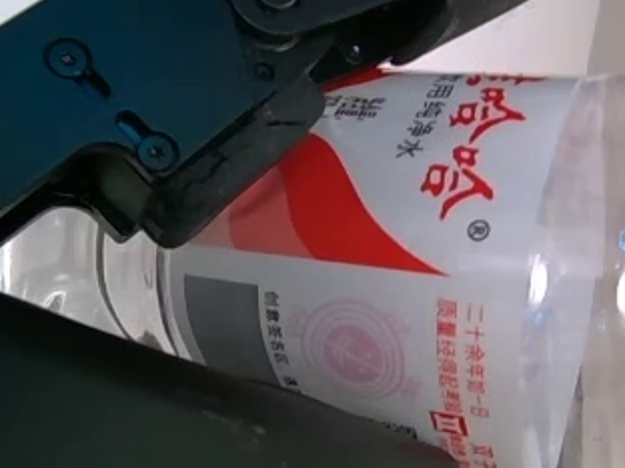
Q1. how far is the surface at (x=9, y=3) from the surface at (x=159, y=31) in real life
A1. 0.166 meters

Q2. Please report the distance between the lens and the surface at (x=71, y=25).
A2. 0.078 meters

Q3. What depth would a depth sensor at the camera report for the surface at (x=159, y=31)?
A3. 0.081 meters

Q4. Need depth of the surface at (x=193, y=67) from the camera.
A4. 0.081 meters

Q5. Tell me the distance between the camera and the surface at (x=9, y=3).
A5. 0.227 meters

Q6. Measure the surface at (x=193, y=67) to the surface at (x=71, y=25), straight line.
A6. 0.012 meters

